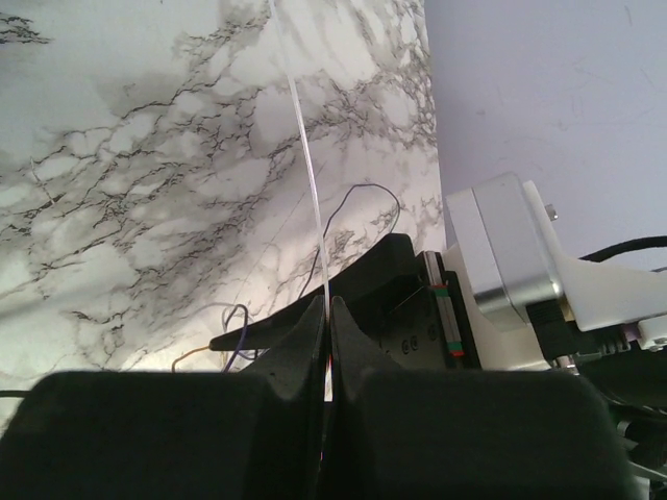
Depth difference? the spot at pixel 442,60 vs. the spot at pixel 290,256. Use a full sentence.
The front-to-back separation from the spot at pixel 290,256 back to the spot at pixel 442,60 is 33.4 cm.
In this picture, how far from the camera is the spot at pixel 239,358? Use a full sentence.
The spot at pixel 239,358 sits 30.3 cm from the camera.
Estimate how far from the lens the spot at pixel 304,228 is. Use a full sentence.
Along the camera's viewing axis, the spot at pixel 304,228 is 37.0 cm out.
